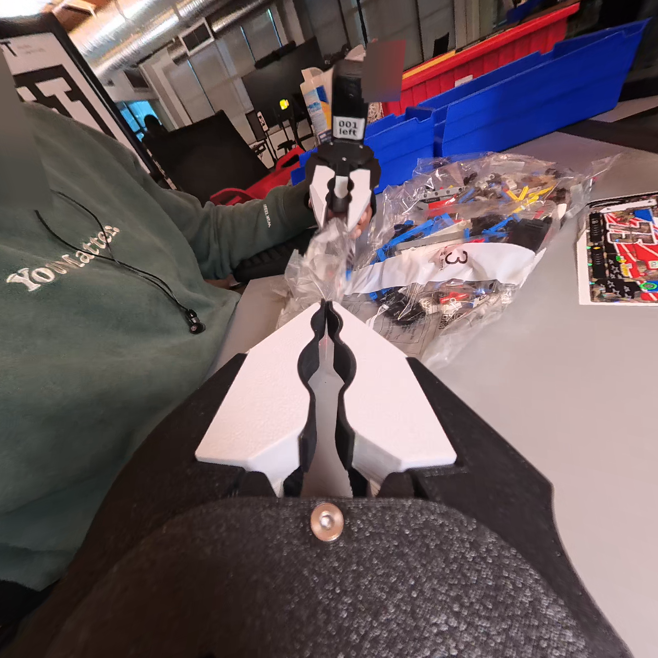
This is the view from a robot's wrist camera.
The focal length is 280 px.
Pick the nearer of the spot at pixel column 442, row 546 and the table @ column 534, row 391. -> The spot at pixel column 442, row 546.
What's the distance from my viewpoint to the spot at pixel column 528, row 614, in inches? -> Approximately 1.6 inches.
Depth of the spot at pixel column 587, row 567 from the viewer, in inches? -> Approximately 4.5 inches.
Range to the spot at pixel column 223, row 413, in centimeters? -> Approximately 7.5 centimeters.
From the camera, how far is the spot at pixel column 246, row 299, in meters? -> Approximately 0.428 meters.
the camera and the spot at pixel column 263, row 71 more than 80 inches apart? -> Yes.
